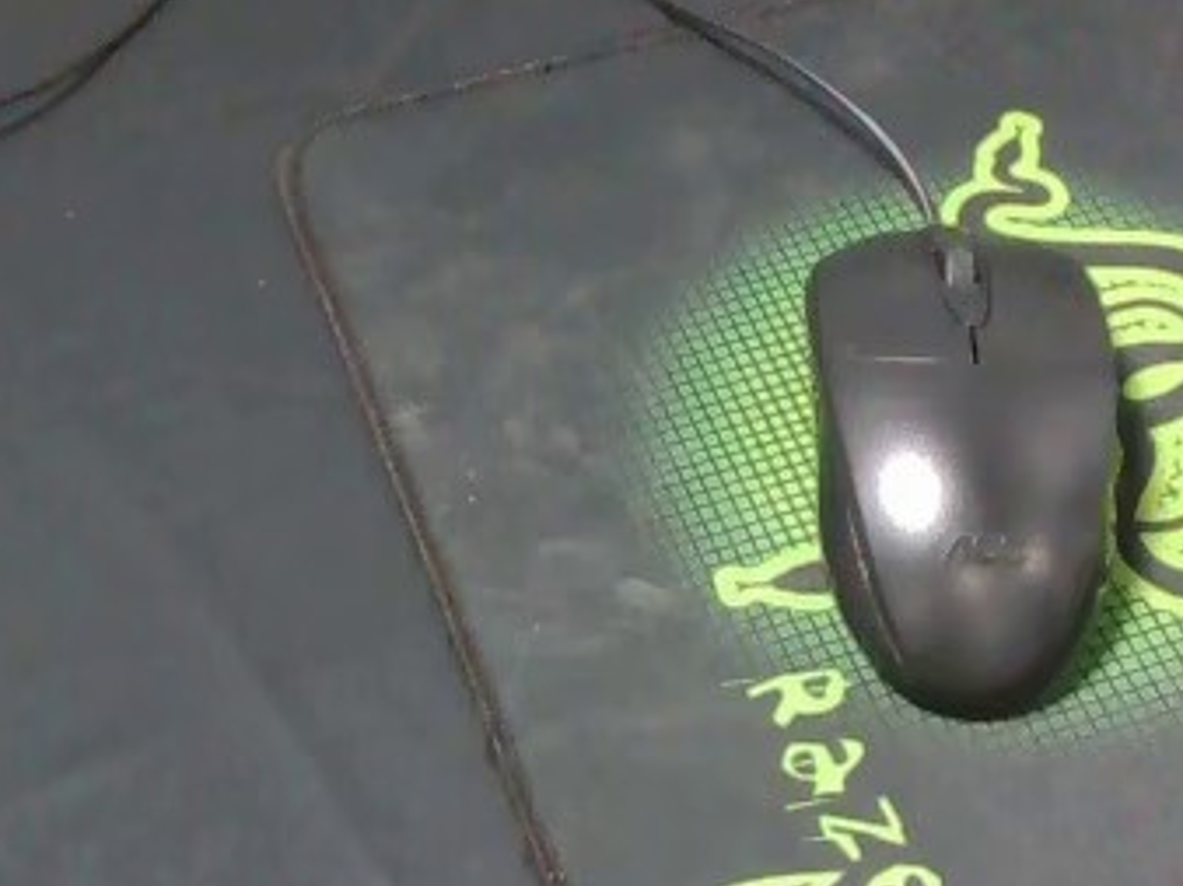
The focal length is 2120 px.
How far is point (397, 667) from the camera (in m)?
0.418
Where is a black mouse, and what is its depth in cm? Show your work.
Pixel: (967, 376)
Opposite edges: (821, 480), (1115, 465)
Apparent size = sqrt((1115 - 821)^2 + (480 - 465)^2) = 294 px
Real size ≈ 5.3 cm
Depth = focal length * real size / apparent size = 2120 * 5.3 / 294 = 38.2 cm
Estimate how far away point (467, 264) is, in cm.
47.2
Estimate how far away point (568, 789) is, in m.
0.400
